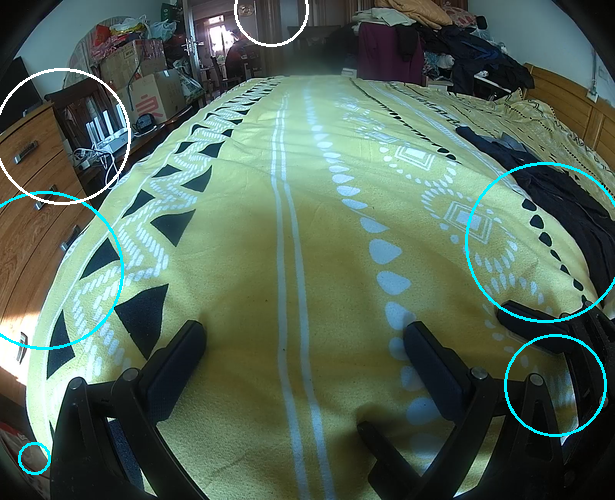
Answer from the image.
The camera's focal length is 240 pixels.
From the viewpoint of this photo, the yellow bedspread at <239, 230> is 19.2 centimetres away.
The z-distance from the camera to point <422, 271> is 15.9 centimetres.
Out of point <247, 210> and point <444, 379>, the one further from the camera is point <247, 210>.
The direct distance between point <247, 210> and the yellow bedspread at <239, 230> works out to 2.6 centimetres.
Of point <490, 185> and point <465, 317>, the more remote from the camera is point <490, 185>.
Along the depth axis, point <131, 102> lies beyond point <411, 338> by 72.2 centimetres.
